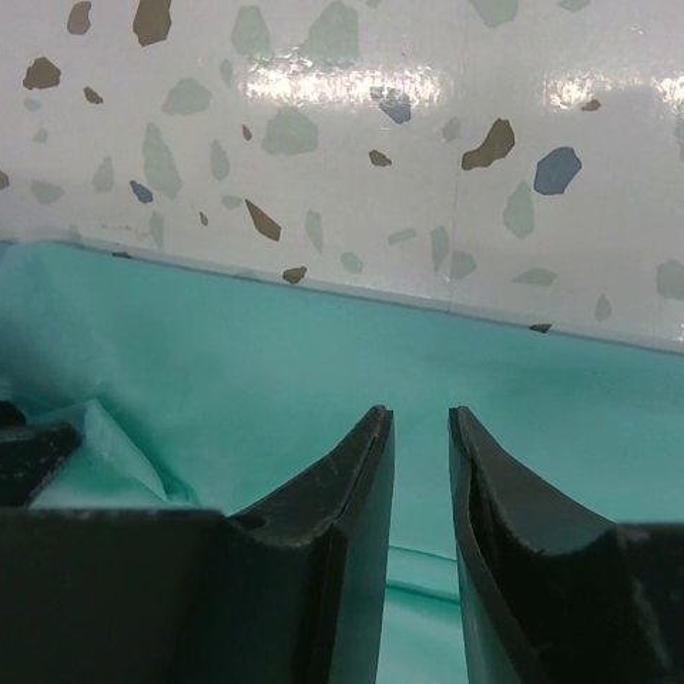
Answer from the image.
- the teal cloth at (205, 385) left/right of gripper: left
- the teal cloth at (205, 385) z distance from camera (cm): 23.5
